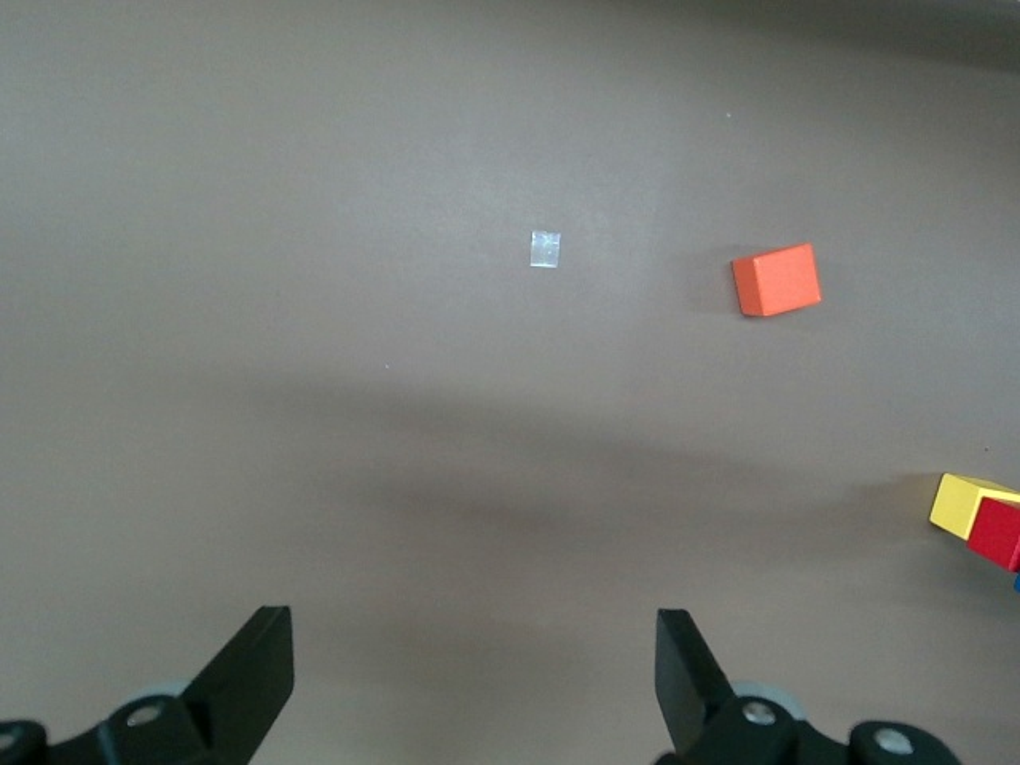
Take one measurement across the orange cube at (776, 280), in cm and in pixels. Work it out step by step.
Actual span ≈ 4.9 cm
Edges: (770, 252), (784, 311)
Apparent span = √((784 − 770)² + (311 − 252)²) = 61 px
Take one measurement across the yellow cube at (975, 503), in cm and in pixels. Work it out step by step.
Actual span ≈ 5.4 cm
Edges: (964, 537), (983, 480)
Apparent span = √((983 − 964)² + (537 − 480)²) = 60 px
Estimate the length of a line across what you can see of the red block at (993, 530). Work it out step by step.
Actual span ≈ 5.0 cm
Edges: (993, 499), (993, 560)
Apparent span = 560 − 499 = 61 px
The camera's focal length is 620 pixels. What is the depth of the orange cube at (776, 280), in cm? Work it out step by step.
Distance = focal length × actual span ÷ apparent span = 620 × 4.9 ÷ 61 = 49.8 cm
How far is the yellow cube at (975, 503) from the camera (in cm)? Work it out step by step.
Distance = focal length × actual span ÷ apparent span = 620 × 5.4 ÷ 60 = 55.8 cm
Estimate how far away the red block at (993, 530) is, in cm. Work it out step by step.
Distance = focal length × actual span ÷ apparent span = 620 × 5.0 ÷ 61 = 50.8 cm
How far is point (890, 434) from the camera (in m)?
0.571
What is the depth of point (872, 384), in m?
0.563
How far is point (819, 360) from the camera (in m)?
0.558
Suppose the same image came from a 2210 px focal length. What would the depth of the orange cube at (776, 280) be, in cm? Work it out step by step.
Distance = focal length × actual span ÷ apparent span = 2210 × 4.9 ÷ 61 = 177.5 cm
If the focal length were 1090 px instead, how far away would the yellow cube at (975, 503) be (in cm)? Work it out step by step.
Distance = focal length × actual span ÷ apparent span = 1090 × 5.4 ÷ 60 = 98.1 cm
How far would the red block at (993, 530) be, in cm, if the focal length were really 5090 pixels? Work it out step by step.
Distance = focal length × actual span ÷ apparent span = 5090 × 5.0 ÷ 61 = 417.2 cm
